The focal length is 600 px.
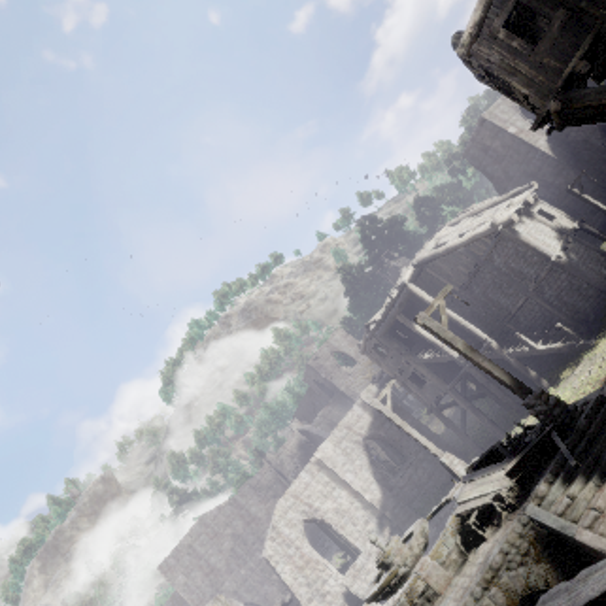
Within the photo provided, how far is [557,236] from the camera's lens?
108 ft

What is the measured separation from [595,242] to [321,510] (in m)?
25.3

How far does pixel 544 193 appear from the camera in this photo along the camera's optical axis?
44723 millimetres

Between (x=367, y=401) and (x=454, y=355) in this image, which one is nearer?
(x=454, y=355)

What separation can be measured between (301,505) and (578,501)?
90.4 feet

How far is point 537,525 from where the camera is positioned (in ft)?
48.6

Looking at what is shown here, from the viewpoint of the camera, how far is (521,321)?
34283 millimetres

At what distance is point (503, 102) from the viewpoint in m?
44.6

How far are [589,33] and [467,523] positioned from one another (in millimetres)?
12576

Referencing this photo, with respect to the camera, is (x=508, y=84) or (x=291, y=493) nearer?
(x=508, y=84)

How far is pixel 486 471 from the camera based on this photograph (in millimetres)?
17921

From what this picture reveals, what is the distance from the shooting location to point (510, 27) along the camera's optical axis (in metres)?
18.9

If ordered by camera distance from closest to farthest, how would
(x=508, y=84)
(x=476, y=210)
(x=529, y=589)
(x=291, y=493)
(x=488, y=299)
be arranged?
(x=529, y=589), (x=508, y=84), (x=488, y=299), (x=476, y=210), (x=291, y=493)

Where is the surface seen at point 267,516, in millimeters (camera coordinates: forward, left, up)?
(58576, 3614, -19944)

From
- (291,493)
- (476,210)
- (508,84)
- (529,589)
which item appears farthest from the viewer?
(291,493)

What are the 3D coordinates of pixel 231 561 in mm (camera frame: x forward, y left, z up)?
(56932, 6814, -23558)

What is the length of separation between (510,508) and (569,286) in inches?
731

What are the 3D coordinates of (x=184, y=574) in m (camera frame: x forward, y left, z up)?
(56.38, 11.09, -24.67)

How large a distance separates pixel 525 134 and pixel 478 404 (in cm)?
1926

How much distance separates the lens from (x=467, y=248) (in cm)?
3407

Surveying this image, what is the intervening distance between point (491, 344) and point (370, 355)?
843cm

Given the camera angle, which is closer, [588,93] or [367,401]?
[588,93]

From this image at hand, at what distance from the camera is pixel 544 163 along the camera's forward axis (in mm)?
43071
